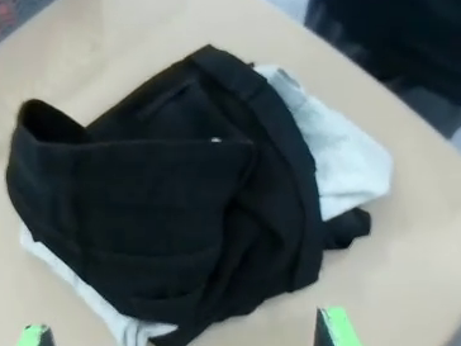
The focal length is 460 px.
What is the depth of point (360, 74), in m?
0.491
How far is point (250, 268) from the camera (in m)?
0.368
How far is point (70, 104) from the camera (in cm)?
48.8
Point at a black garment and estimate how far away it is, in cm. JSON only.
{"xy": [179, 202], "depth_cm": 29.7}
